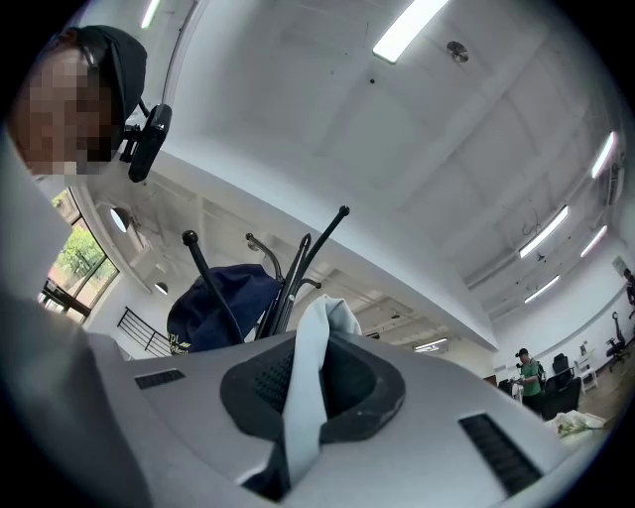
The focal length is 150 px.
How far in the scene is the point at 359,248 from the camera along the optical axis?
3.329 feet

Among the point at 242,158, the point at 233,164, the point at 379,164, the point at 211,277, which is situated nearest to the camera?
the point at 211,277

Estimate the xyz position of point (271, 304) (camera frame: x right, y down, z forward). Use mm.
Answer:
(-84, 89, 261)

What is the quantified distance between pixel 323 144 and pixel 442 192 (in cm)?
191.8

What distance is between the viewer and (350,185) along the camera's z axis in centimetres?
202.6

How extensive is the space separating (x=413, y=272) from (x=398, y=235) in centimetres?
57.5

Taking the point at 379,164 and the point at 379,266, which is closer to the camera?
the point at 379,266

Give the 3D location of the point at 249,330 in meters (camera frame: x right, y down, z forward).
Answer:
(-0.105, 0.117, 0.206)

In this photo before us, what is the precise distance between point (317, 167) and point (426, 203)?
178.3 cm

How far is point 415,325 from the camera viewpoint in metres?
3.620

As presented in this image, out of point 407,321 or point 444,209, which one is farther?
point 407,321

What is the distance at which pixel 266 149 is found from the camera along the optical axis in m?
1.342

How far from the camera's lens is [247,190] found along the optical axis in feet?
2.595

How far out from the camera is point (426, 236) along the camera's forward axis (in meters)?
2.307

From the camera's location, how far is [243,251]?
3229 mm

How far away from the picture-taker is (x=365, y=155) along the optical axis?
1780mm

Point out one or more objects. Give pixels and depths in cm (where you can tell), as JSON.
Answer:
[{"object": "cap", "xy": [252, 290], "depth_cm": 23.7}, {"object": "grey cloth", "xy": [313, 377]}]

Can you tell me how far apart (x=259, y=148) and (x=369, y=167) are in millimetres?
1459
